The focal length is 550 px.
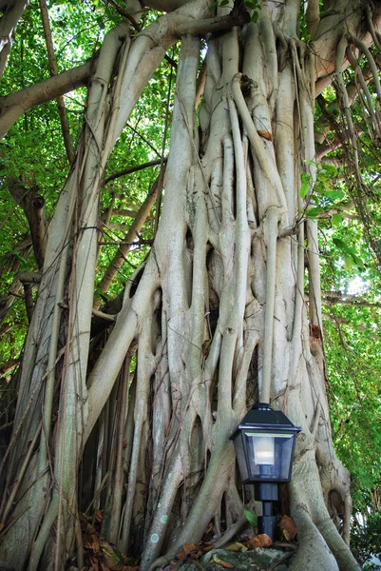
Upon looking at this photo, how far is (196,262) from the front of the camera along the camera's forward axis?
312 centimetres

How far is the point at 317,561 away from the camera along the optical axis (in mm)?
2002

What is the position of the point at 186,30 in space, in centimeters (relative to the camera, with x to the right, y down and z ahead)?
(-3, -186, 402)

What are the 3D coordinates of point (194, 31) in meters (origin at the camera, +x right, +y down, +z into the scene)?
(0.03, -1.85, 4.03)

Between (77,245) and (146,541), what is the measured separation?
1.60m

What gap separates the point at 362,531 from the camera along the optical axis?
396cm

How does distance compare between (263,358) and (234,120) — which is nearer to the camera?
(263,358)

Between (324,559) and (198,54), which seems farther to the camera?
(198,54)

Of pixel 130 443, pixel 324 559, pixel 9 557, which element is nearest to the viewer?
pixel 324 559

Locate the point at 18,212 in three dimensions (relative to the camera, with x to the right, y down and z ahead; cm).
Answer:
(-201, -85, 643)

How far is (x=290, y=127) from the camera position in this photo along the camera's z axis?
12.3ft

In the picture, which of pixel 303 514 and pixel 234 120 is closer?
pixel 303 514

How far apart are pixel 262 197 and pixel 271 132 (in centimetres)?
54

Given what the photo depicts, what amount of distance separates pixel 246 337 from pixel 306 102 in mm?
1902

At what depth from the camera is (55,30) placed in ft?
22.9

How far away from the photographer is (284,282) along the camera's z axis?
3.11 m

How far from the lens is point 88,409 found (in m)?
2.80

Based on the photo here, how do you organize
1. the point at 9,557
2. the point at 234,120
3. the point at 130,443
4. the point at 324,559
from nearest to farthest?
1. the point at 324,559
2. the point at 9,557
3. the point at 130,443
4. the point at 234,120

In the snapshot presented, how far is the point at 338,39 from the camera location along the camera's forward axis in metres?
4.13

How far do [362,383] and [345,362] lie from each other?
348mm

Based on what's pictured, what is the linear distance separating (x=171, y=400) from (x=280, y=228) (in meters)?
1.17

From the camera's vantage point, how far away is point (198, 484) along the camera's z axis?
2.60 m

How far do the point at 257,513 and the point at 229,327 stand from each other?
884 mm
